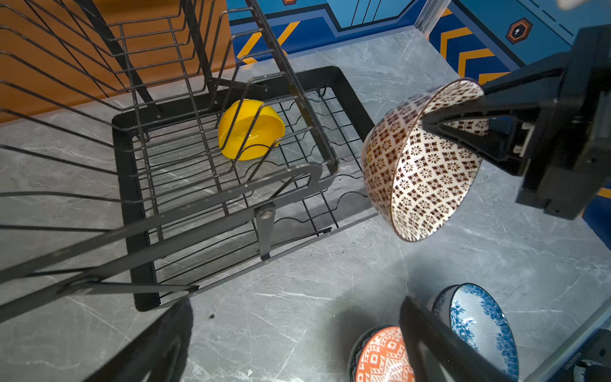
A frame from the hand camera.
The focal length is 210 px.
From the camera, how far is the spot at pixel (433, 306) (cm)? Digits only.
29.5

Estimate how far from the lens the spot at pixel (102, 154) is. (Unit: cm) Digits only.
37.7

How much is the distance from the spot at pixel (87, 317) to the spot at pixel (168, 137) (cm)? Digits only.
27.8

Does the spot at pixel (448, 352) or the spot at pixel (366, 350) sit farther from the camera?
spot at pixel (366, 350)

